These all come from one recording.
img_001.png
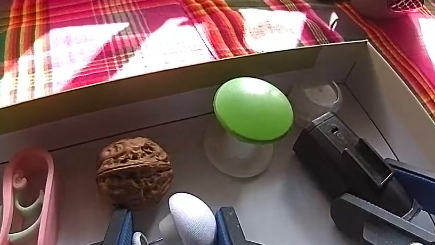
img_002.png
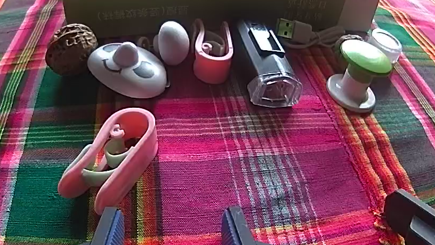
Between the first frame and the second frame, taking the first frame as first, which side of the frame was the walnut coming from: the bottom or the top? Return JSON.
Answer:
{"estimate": "the bottom"}
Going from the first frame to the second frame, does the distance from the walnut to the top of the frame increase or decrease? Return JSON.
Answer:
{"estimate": "decrease"}
